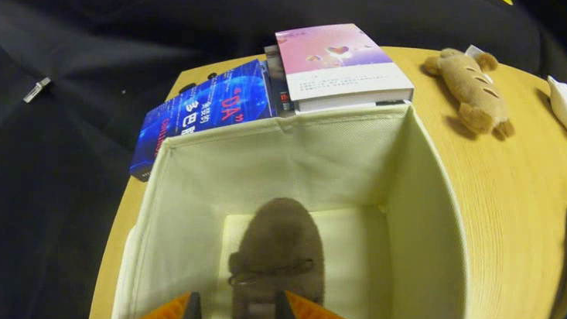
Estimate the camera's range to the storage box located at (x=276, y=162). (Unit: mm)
Approx. 214 mm.

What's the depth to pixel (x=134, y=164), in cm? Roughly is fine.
Approx. 38 cm.

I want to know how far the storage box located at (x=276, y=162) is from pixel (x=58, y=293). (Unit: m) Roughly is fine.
Approx. 0.71 m.

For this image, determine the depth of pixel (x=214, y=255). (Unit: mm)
Approx. 241 mm.

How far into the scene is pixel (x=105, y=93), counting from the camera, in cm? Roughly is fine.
Approx. 65 cm.

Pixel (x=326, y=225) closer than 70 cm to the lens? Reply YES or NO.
YES.

